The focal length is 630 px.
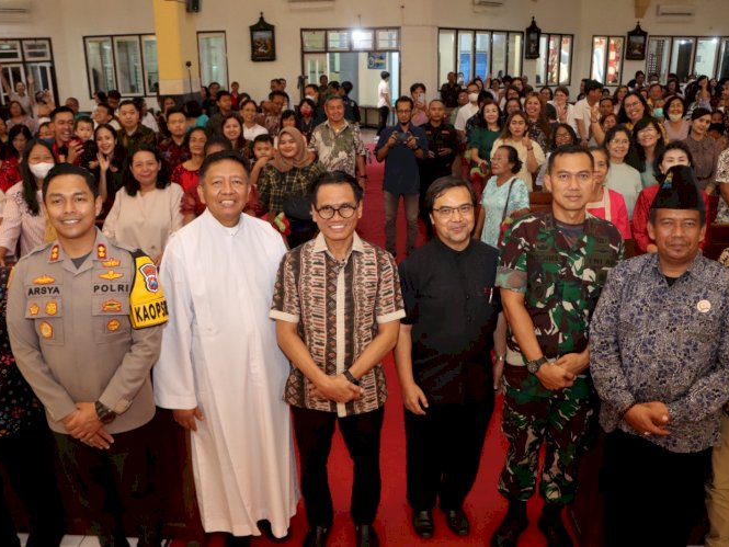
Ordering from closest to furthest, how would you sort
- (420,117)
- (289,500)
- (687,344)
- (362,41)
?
(687,344) < (289,500) < (420,117) < (362,41)

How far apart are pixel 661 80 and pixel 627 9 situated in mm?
2543

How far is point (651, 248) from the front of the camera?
3294mm

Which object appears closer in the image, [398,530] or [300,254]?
[300,254]

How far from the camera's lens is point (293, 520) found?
9.45 feet

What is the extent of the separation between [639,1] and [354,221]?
19573 mm

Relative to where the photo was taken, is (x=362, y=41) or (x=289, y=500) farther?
(x=362, y=41)

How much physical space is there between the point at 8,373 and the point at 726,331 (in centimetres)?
256

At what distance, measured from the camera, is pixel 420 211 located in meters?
7.22

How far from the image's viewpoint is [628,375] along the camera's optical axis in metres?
2.21

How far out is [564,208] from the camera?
2.38m

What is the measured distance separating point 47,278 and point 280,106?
24.5 feet

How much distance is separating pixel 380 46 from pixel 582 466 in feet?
46.0

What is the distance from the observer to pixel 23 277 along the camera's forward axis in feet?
7.15

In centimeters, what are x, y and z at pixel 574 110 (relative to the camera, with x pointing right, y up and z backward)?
(323, 251, -968)

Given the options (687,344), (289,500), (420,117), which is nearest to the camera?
(687,344)

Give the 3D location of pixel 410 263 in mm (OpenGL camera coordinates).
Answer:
(180, 39, -2462)

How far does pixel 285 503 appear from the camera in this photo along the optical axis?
269cm

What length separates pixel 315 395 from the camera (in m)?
2.39

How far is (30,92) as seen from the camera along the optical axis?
1318 centimetres

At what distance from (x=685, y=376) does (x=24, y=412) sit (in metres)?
2.42

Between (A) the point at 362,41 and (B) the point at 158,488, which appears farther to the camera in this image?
(A) the point at 362,41

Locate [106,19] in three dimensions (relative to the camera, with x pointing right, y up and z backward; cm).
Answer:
(-656, 648, -1599)
